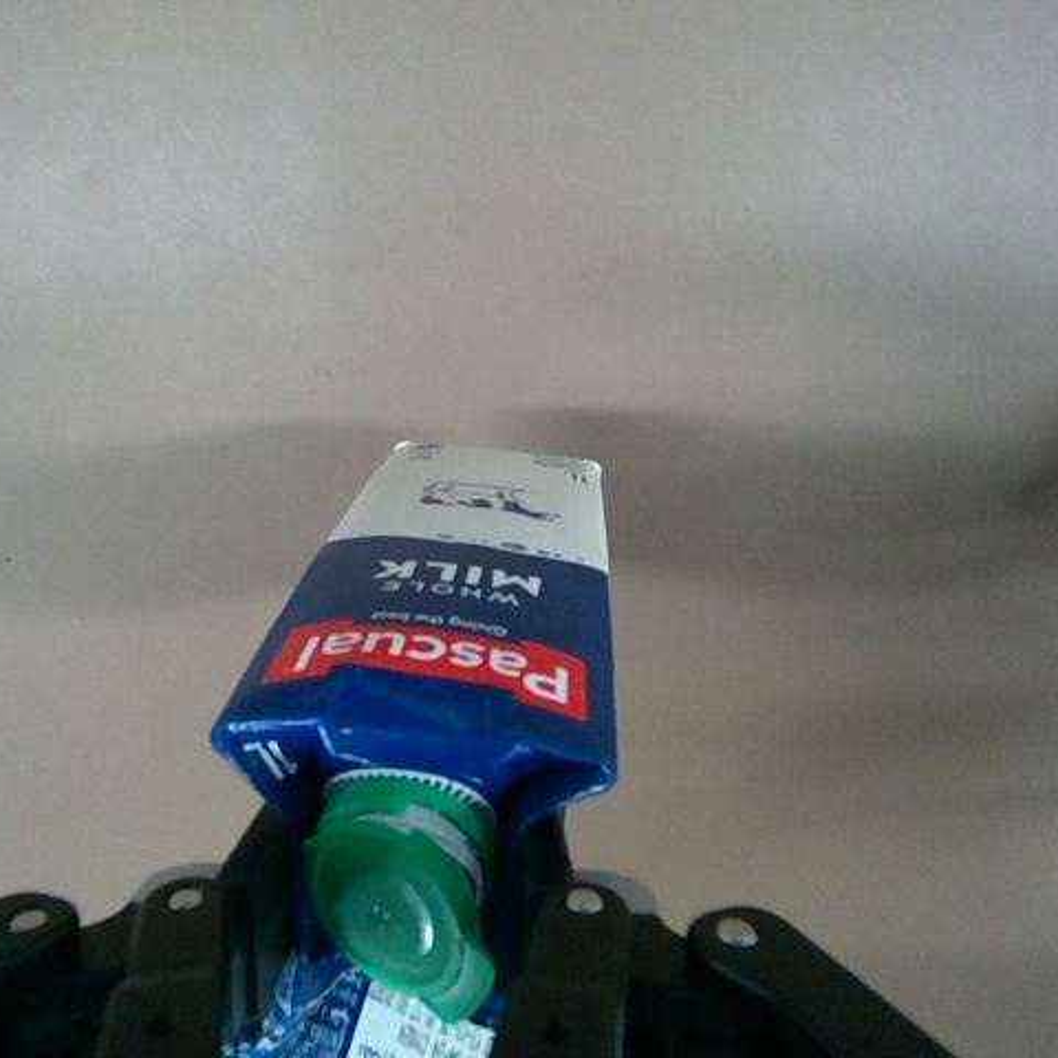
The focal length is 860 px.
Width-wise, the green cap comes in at 3cm.
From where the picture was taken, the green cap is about 12cm away.
